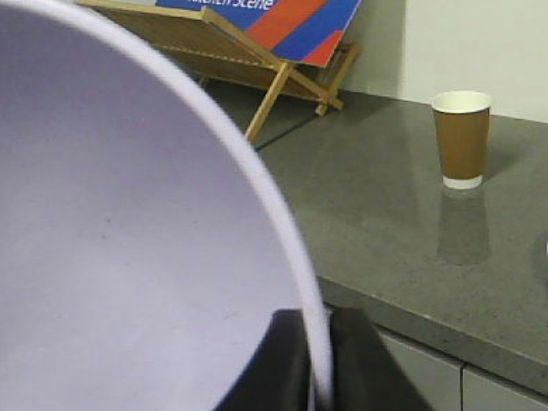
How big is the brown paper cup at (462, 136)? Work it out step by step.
Actual size ≈ 14.7 cm
Opposite edges: (462, 91), (462, 188)
Size in pixels = 188 − 91 = 97 px
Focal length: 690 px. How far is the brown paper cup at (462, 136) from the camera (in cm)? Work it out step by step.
Distance from the camera = focal length × actual size ÷ size in pixels = 690 × 14.7 ÷ 97 = 104.6 cm
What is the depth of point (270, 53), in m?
1.161
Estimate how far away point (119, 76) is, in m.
0.137
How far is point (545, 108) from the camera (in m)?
1.237
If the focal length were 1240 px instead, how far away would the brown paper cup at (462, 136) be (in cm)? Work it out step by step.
Distance from the camera = focal length × actual size ÷ size in pixels = 1240 × 14.7 ÷ 97 = 187.9 cm
